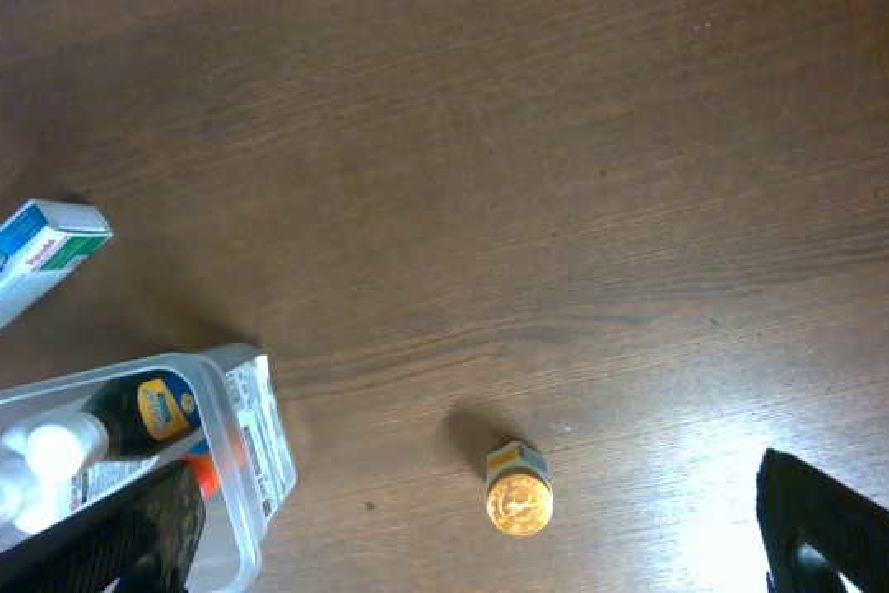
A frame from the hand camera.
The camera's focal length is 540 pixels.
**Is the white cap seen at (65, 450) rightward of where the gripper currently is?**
no

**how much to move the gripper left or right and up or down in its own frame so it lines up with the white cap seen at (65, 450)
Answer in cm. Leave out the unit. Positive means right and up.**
(-19.1, -10.4)

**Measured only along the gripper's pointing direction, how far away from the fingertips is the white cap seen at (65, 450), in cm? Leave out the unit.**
12.9

